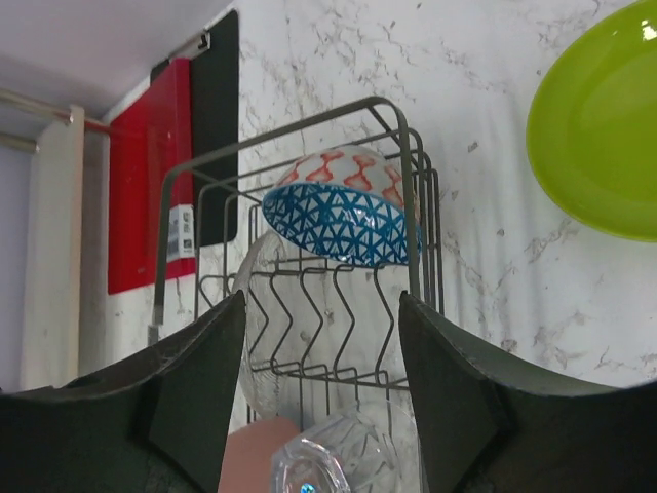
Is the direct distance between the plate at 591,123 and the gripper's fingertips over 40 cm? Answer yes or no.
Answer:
no
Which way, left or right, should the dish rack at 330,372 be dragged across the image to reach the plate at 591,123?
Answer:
right
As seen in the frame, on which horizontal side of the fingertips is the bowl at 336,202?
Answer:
right
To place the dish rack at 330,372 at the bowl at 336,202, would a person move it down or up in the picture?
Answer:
up
